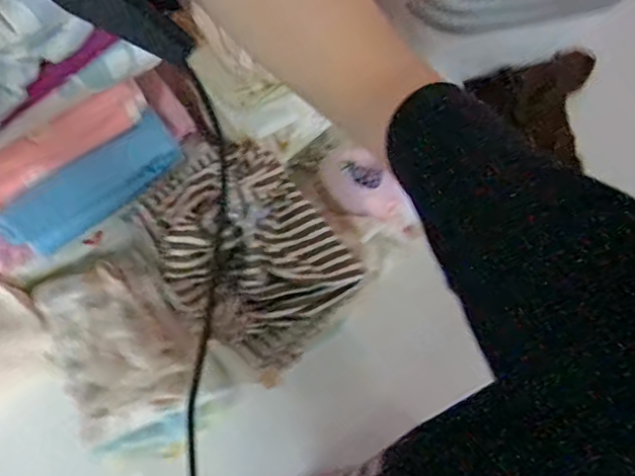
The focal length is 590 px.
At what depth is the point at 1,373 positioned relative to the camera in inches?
19.94

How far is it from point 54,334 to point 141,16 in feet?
1.114

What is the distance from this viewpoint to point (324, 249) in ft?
1.693

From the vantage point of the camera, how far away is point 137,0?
0.284 meters

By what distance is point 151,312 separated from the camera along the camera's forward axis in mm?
502

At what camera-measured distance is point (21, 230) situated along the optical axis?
50.3 centimetres

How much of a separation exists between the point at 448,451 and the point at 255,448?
0.818 ft

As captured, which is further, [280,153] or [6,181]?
[280,153]

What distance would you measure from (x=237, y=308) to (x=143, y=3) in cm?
24.9

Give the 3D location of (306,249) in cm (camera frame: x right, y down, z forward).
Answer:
(-1.0, 1.0, 50.7)

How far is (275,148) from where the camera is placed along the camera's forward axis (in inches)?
22.93

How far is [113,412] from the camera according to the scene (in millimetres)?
471

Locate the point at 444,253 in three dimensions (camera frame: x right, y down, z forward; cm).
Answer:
(6.6, 0.8, 31.0)

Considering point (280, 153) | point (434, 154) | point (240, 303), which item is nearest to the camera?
point (434, 154)

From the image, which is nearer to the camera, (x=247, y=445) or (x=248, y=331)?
(x=248, y=331)

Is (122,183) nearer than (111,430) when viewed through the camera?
No

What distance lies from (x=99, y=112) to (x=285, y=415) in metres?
0.320

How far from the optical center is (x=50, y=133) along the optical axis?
1.657 ft

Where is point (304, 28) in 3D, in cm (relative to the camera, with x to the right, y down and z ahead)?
(-0.7, -10.8, 30.5)

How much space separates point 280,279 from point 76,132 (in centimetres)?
22.7

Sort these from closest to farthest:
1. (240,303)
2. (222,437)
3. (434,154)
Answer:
(434,154) → (240,303) → (222,437)

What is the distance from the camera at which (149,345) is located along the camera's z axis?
1.592 feet

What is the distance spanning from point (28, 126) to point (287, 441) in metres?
0.357
